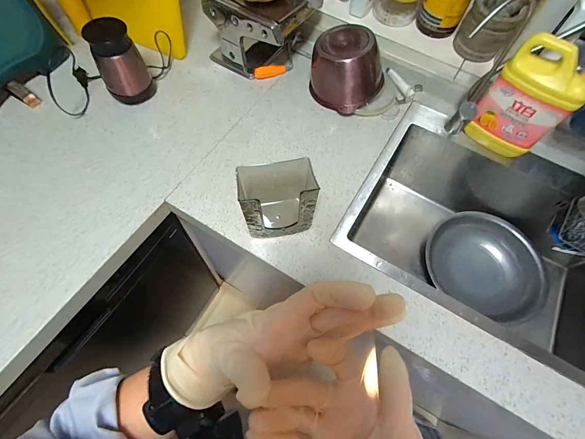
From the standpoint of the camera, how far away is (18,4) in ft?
2.08

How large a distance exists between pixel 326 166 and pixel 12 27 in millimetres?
728

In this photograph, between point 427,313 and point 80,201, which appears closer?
point 427,313

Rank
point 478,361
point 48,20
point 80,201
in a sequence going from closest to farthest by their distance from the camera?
point 478,361
point 80,201
point 48,20

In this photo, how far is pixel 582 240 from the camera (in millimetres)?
628

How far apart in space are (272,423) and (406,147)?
2.484 feet

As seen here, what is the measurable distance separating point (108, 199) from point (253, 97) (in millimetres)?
396

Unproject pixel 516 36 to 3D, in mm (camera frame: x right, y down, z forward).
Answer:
(463, -378, 623)

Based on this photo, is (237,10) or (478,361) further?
(237,10)

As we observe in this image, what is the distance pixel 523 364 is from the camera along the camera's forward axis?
498mm

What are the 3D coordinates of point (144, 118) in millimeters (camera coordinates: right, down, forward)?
(-336, -230, 681)

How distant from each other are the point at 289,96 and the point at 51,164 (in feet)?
1.76

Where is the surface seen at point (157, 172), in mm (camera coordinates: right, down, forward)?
(-281, -98, 624)

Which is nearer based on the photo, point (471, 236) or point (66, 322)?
point (66, 322)

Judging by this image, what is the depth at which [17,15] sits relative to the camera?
63.9 cm

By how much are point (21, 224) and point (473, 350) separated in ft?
2.75

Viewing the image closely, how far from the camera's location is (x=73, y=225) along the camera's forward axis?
563mm

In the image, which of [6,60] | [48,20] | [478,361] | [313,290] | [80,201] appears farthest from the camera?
[48,20]

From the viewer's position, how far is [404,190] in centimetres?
89.5

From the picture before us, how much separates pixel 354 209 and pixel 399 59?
433 mm

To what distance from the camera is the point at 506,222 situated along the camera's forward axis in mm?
812

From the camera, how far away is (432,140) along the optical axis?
760mm

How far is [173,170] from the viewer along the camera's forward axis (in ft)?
2.04
